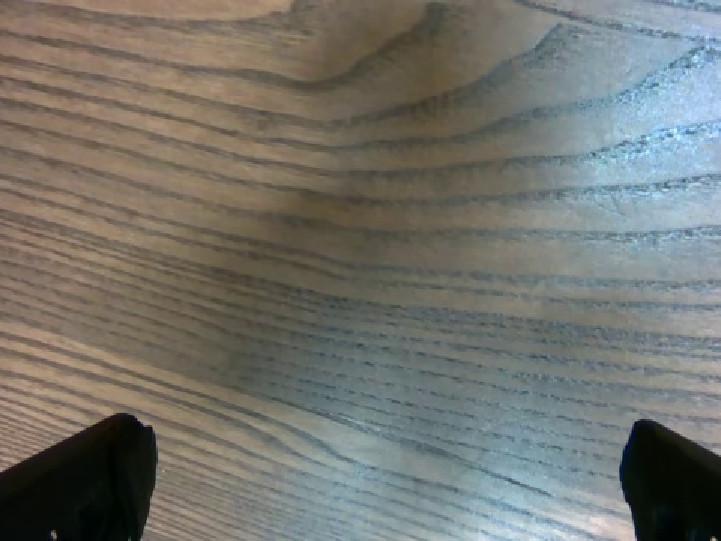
Let me know the depth of point 663,238. About 118mm.
Let me know the depth of point 406,221. About 134mm.
Let me know the depth of point 147,301. About 162mm.
